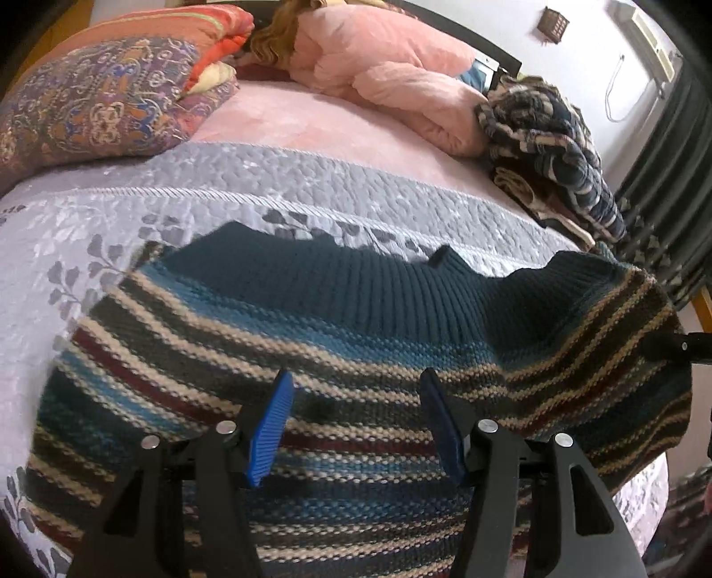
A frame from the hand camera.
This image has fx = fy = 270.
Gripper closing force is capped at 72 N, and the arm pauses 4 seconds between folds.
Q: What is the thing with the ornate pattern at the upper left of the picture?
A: It is a pillow with an ornate multicolored pattern.
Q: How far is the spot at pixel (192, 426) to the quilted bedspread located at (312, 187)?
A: The spot at pixel (192, 426) and the quilted bedspread located at (312, 187) sit about 0.285 m from each other.
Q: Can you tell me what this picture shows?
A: A striped knit garment is spread out on a bed with pillows and pink bedding behind it, while black gripper jaws reach in from the bottom of the view.
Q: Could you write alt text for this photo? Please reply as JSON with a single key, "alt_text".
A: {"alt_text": "Two black gripper jaws in front of a striped knit garment lying on a bed with a gray floral cover and pink bedding."}
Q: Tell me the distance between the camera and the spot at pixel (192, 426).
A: As far as I can tell, the spot at pixel (192, 426) is 0.113 m from the camera.
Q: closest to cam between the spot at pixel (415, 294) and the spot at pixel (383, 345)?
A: When the spot at pixel (415, 294) and the spot at pixel (383, 345) are compared by distance to the camera, the closer is the spot at pixel (383, 345).
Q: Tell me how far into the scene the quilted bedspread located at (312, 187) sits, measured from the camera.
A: From the viewpoint of this photo, the quilted bedspread located at (312, 187) is 0.309 m away.
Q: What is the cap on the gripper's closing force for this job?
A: The closing force is capped at 72 N.
